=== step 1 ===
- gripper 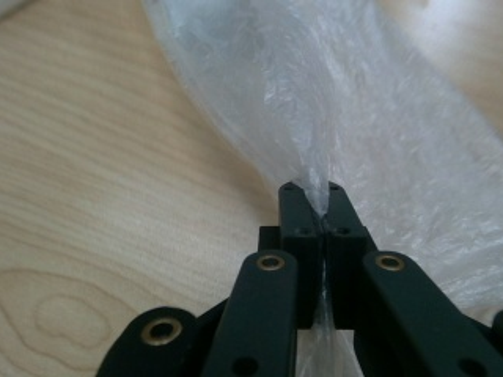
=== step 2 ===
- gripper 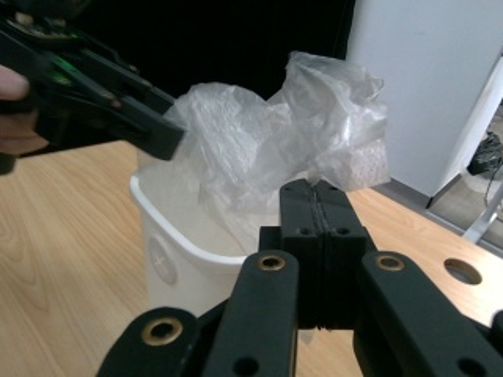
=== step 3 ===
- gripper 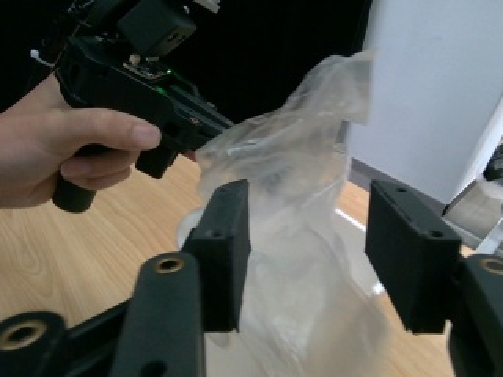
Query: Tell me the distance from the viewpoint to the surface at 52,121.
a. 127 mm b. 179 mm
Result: b. 179 mm
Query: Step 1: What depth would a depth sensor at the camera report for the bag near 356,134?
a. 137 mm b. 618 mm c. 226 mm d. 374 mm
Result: a. 137 mm
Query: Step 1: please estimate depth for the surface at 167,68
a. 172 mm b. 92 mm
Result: a. 172 mm
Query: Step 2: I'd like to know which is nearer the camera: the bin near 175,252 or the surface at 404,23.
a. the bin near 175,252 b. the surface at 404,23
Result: a. the bin near 175,252
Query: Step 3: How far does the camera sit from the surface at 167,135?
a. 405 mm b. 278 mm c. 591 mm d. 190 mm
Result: d. 190 mm
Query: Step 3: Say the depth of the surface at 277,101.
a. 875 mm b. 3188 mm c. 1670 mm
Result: c. 1670 mm
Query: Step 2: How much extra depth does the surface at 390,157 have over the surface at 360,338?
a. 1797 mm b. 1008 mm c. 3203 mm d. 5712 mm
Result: a. 1797 mm
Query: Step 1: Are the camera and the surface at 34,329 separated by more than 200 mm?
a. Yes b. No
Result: b. No
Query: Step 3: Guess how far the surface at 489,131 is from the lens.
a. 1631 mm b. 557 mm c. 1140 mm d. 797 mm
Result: a. 1631 mm
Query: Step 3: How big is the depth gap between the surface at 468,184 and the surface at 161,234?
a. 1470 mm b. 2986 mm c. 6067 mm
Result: a. 1470 mm
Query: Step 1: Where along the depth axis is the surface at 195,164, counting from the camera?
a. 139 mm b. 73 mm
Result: a. 139 mm
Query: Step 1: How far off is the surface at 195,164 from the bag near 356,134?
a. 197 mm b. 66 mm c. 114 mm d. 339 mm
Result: b. 66 mm
